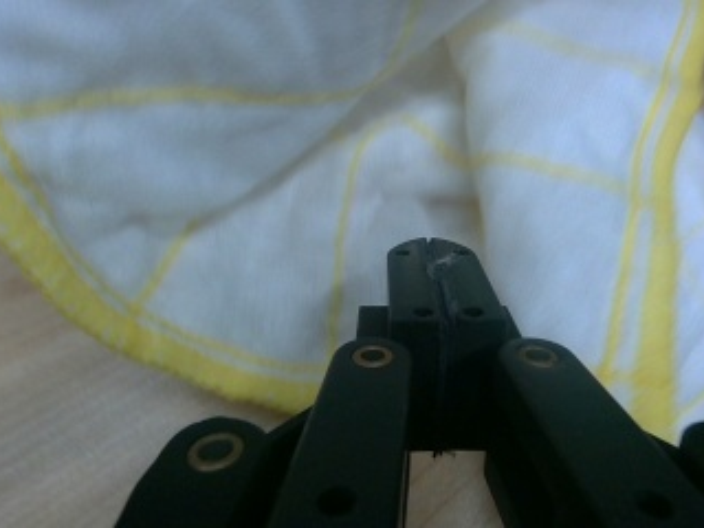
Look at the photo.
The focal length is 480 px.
Need depth of the surface at (x=680, y=216) from the camera. Answer in millimetres.
=> About 120 millimetres
Which has the larger depth value, the surface at (x=458, y=390) or the surface at (x=111, y=304)?
=> The surface at (x=111, y=304)
How far does the surface at (x=111, y=304) sit from the surface at (x=458, y=390), in millimetres?
=> About 73 millimetres
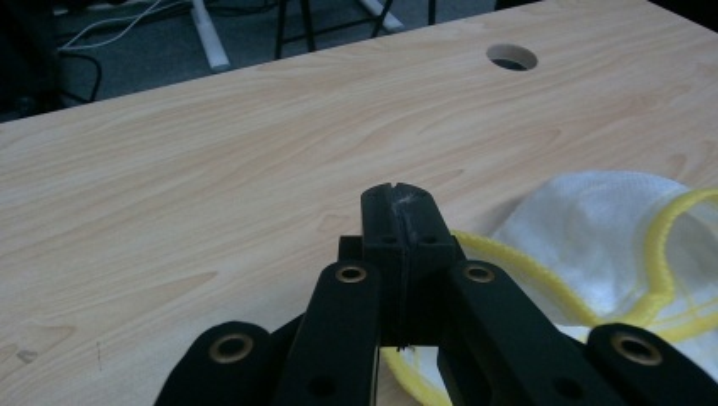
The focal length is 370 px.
Need depth of the surface at (x=119, y=48) from the camera. Answer in millimetres.
=> About 1464 millimetres
Which has the larger depth value, the surface at (x=82, y=164) or the surface at (x=29, y=323)?
=> The surface at (x=82, y=164)
How far does the surface at (x=82, y=164) sit from the surface at (x=408, y=252), in millimetres?
=> About 269 millimetres
